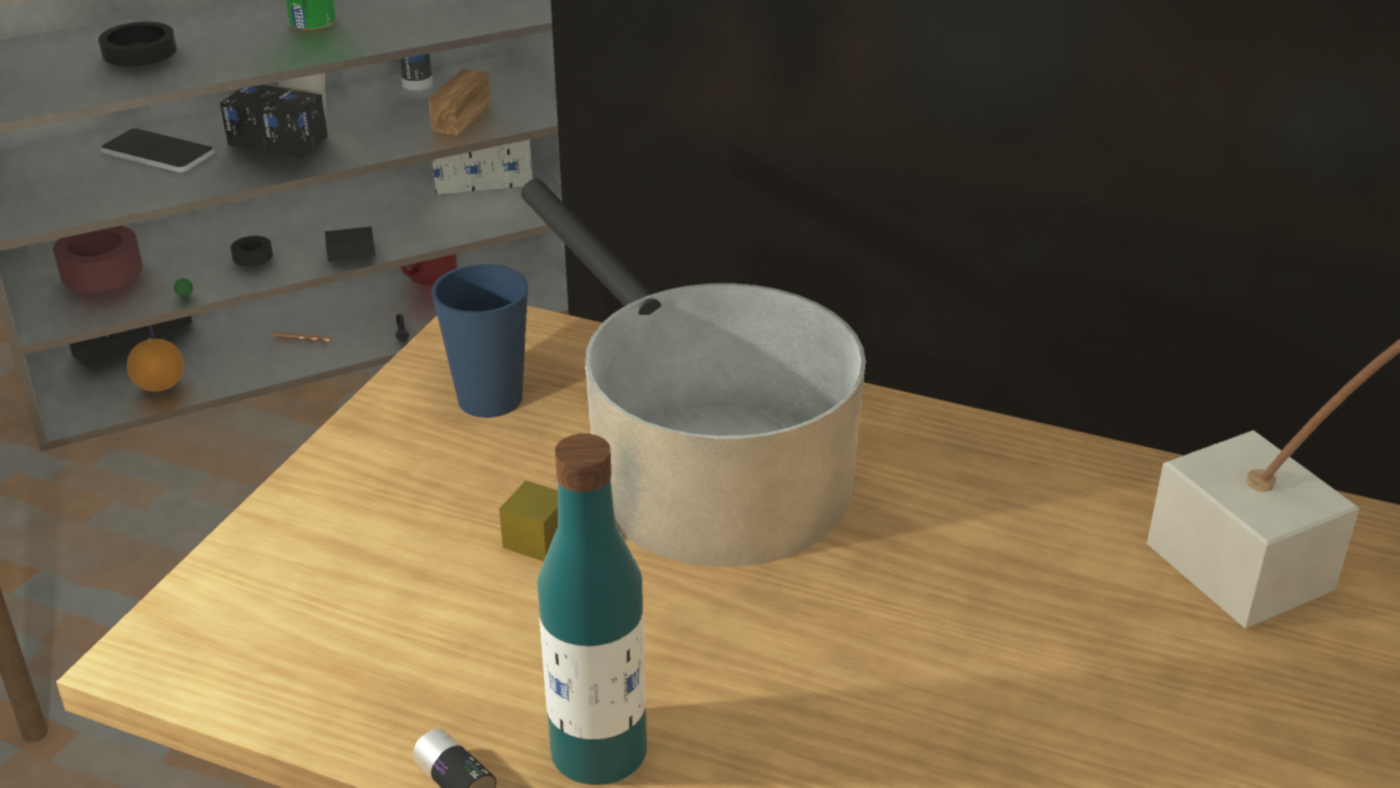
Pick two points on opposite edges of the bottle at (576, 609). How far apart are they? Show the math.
True span ≈ 5.8 cm
Opposite edges: (539, 612), (642, 605)
Span in pixels = √((642 - 539)² + (612 - 605)²) = 103 px
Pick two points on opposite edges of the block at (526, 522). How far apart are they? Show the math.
True span ≈ 5.0 cm
Opposite edges: (516, 552), (539, 485)
Span in pixels = √((539 - 516)² + (552 - 485)²) = 71 px
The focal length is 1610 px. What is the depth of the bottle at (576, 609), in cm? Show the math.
Distance = focal length × true span / span in pixels = 1610 × 5.8 / 103 = 90.7 cm
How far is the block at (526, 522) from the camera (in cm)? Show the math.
Distance = focal length × true span / span in pixels = 1610 × 5.0 / 71 = 113.4 cm
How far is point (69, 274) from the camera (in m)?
2.30
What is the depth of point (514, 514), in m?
1.13
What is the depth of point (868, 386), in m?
1.32
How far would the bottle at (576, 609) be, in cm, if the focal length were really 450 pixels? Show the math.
Distance = focal length × true span / span in pixels = 450 × 5.8 / 103 = 25.3 cm
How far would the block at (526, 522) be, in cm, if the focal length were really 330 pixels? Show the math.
Distance = focal length × true span / span in pixels = 330 × 5.0 / 71 = 23.2 cm
